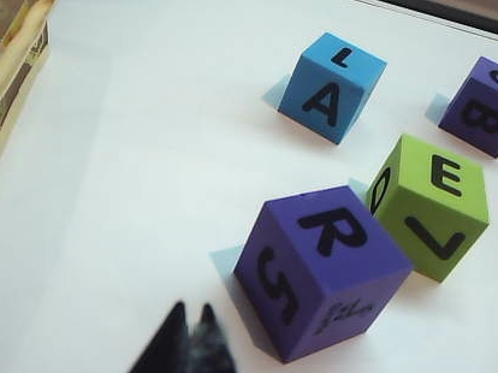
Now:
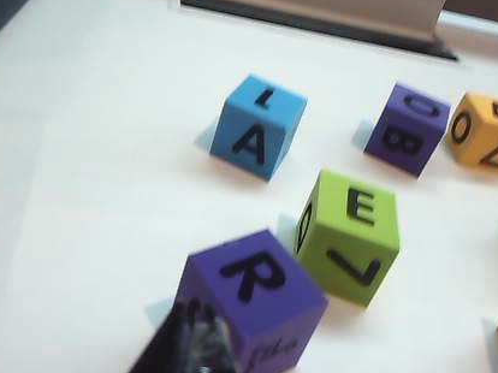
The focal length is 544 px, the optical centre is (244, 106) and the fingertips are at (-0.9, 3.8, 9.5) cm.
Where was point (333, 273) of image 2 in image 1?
[412, 241]
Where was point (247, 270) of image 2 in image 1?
[326, 224]
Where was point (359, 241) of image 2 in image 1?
[444, 209]
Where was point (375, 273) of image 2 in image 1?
[456, 248]
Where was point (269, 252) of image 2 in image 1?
[350, 209]
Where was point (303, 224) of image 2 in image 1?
[378, 189]
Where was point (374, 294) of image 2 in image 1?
[451, 270]
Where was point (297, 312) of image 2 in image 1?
[381, 273]
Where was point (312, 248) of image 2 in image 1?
[390, 213]
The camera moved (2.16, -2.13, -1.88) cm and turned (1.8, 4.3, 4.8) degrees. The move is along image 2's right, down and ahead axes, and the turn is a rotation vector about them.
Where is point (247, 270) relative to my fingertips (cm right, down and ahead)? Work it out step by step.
Match in image 1: (326, 224)
Lens distortion: small
With the camera's turn undone = (326, 224) rotated by (-1.8, -4.3, -4.8) degrees = (295, 235)
Shift in x = 295 - 247 = 48 px
Pixels from centre = 295 - 244 = 51 px
Depth = (focal length · move right - pixels from centre · move ahead) / shift = (544 · 2.16 - 51 · (-1.88)) / 48 = (1175.04 - (-95.88)) / 48 = 1270.92 / 48 = 26.5 cm
Right of the camera = (x - centre x) · depth / focal length = (247 - 244) · 26.5 / 544 = 0.1 cm
Down from the camera = (y - centre y) · depth / focal length = (270 - 106) · 26.5 / 544 = 8.0 cm
From the fingertips = (right, down, depth) - fingertips = (0.1, 8.0, 26.5) - (-0.9, 3.8, 9.5) = (1.0, 4.2, 17.0) cm
Would the fingertips close on that exact spot? no
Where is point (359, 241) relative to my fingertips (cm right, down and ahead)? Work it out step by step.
Match in image 1: (444, 209)
Lens distortion: small
With the camera's turn undone = (444, 209) rotated by (-1.8, -4.3, -4.8) degrees = (408, 209)
Shift in x = 408 - 359 = 49 px
Pixels from centre = 408 - 244 = 164 px
Depth = (focal length · move right - pixels from centre · move ahead) / shift = (544 · 2.16 - 164 · (-1.88)) / 49 = (1175.04 - (-308.32)) / 49 = 1483.36 / 49 = 30.3 cm
Right of the camera = (x - centre x) · depth / focal length = (359 - 244) · 30.3 / 544 = 6.4 cm
Down from the camera = (y - centre y) · depth / focal length = (241 - 106) · 30.3 / 544 = 7.5 cm
From the fingertips = (right, down, depth) - fingertips = (6.4, 7.5, 30.3) - (-0.9, 3.8, 9.5) = (7.3, 3.7, 20.8) cm
Would the fingertips close on that exact spot? no
